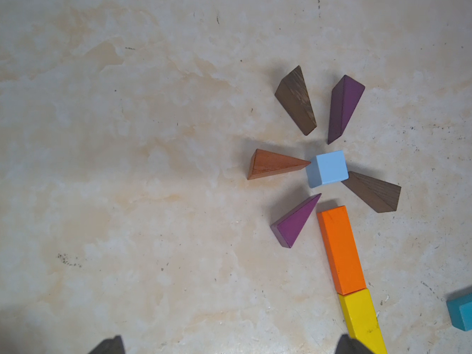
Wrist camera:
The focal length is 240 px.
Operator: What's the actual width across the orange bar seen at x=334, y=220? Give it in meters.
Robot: Maybe 0.032 m.
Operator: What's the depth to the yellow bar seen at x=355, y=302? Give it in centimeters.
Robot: Somewhere near 25.9 cm.
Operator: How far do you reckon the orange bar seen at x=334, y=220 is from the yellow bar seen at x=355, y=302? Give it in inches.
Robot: I get 3.4 in.
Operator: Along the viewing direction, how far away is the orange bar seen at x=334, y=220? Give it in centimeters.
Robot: 26.1 cm or so.
